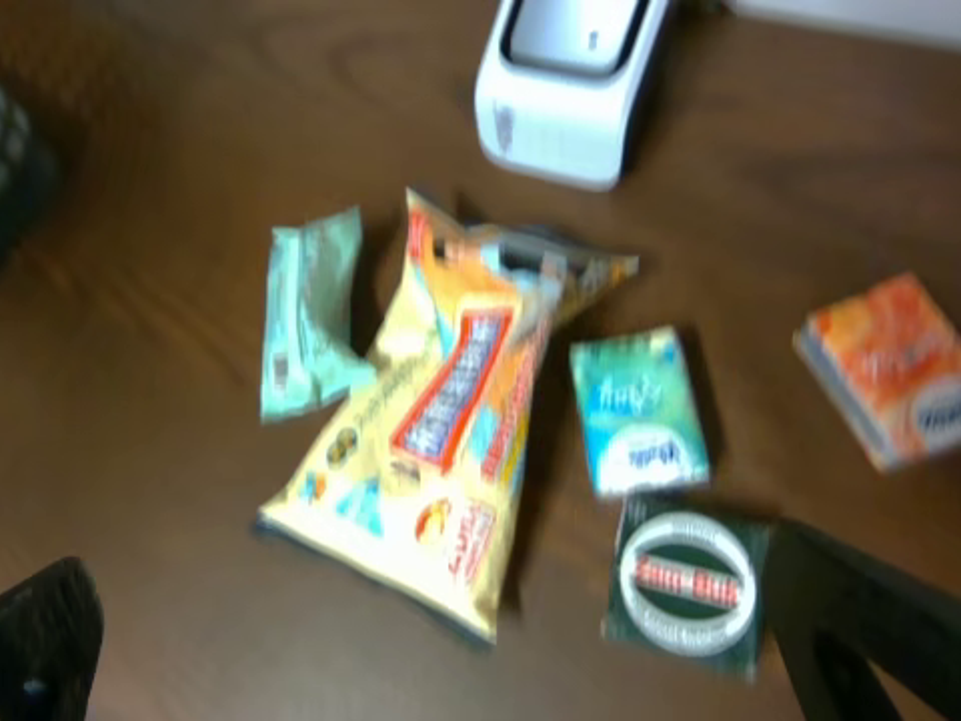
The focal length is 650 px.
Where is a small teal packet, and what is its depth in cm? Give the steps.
Location: (641, 407)
Endpoints: (626, 335), (653, 487)
Size in pixels = √((653 - 626)² + (487 - 335)²) = 154 px
True size ≈ 7.4 cm
Depth = focal length × true size / size in pixels = 650 × 7.4 / 154 = 31.2 cm
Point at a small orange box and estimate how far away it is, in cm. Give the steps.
Location: (901, 371)
Endpoints: (856, 297), (956, 447)
Size in pixels = √((956 - 856)² + (447 - 297)²) = 180 px
True size ≈ 7.5 cm
Depth = focal length × true size / size in pixels = 650 × 7.5 / 180 = 27.1 cm
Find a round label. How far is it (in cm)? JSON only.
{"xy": [695, 583], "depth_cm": 28.1}
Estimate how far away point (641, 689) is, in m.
0.295
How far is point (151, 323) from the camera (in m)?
0.453
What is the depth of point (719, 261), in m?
0.349
